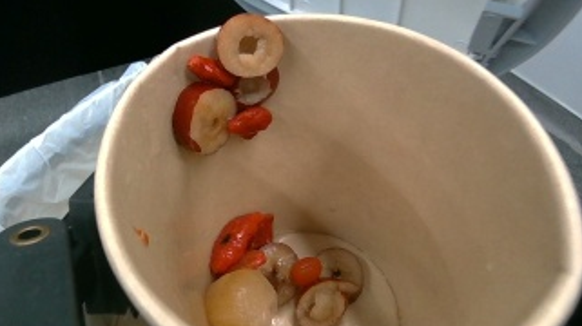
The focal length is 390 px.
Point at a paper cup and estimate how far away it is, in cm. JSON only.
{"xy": [347, 182], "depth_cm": 14.2}
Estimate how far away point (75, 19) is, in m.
1.009
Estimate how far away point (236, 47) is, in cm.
9.6
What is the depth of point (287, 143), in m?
0.139
